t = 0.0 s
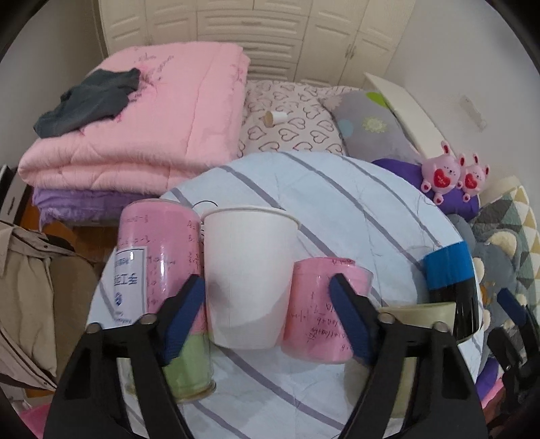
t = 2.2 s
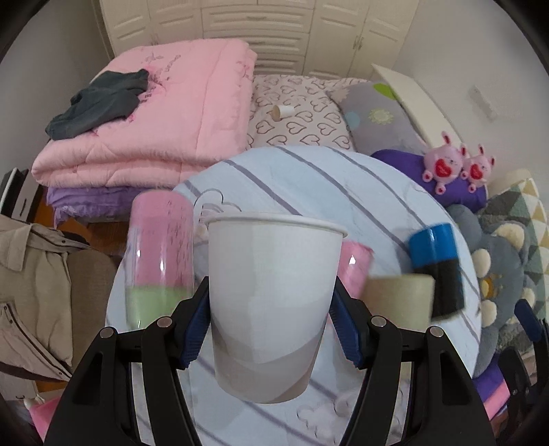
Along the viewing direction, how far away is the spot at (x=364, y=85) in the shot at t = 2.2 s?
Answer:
Close to 91.3 centimetres.
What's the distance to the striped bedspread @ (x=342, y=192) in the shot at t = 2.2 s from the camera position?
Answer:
Depth: 26.4 centimetres.
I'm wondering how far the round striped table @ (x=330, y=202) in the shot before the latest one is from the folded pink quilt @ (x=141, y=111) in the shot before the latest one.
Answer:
62.4 centimetres or so.
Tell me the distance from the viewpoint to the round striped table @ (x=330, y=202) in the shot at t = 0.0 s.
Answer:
About 22.0 centimetres.
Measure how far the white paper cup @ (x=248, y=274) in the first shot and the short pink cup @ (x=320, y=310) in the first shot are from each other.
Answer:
Estimated: 5.2 centimetres.
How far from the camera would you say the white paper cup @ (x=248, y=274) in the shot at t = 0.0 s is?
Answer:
Close to 12.0 centimetres.
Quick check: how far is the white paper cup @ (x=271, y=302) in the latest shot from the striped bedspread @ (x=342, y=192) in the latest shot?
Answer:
Roughly 22.2 centimetres in a straight line.
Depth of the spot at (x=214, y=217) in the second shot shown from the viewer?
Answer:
Roughly 8.6 centimetres.
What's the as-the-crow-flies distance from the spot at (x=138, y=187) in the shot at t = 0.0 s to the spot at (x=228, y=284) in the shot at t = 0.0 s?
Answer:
~57.3 centimetres
